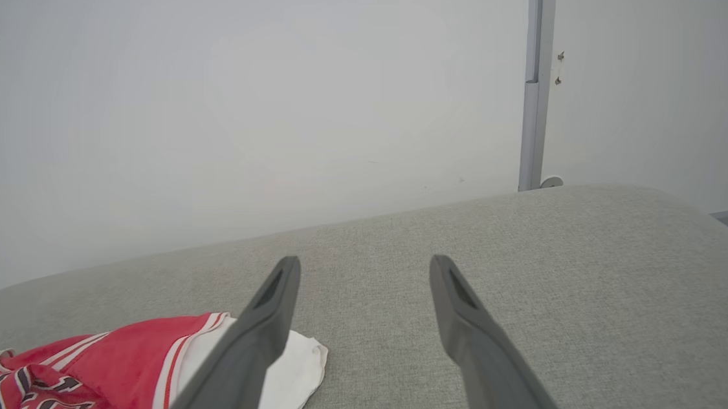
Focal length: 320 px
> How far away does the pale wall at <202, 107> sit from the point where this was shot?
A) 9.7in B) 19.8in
B
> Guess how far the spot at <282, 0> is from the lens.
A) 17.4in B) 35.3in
A
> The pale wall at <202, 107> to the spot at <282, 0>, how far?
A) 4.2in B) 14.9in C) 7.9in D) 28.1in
C
